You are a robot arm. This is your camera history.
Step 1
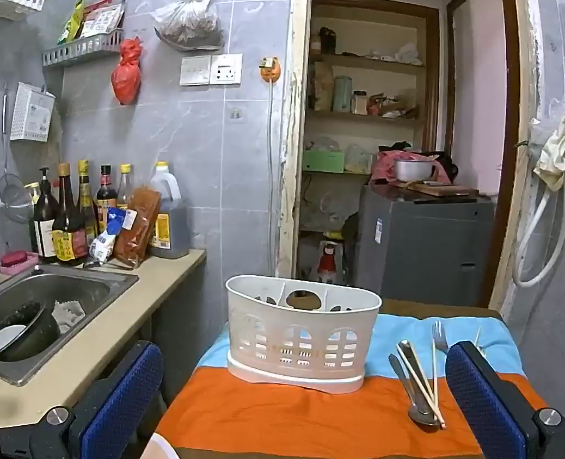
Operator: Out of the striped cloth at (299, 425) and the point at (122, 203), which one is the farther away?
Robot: point at (122, 203)
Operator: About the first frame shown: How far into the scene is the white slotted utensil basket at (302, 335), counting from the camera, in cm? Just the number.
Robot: 37.1
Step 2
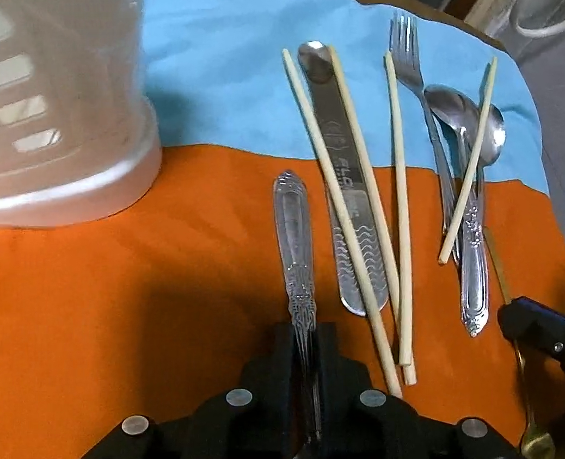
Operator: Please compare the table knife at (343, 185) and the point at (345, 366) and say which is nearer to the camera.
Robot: point at (345, 366)
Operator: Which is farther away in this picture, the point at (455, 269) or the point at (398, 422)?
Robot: point at (455, 269)
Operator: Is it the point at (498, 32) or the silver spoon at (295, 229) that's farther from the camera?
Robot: point at (498, 32)
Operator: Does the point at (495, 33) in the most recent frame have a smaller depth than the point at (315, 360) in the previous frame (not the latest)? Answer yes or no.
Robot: no
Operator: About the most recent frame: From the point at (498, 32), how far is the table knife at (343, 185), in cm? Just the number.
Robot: 72.2
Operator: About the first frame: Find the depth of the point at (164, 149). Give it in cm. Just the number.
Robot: 87.9
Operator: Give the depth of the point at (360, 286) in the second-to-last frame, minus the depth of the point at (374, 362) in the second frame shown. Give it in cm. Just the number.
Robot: 145.6
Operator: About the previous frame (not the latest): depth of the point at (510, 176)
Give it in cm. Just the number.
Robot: 87.0
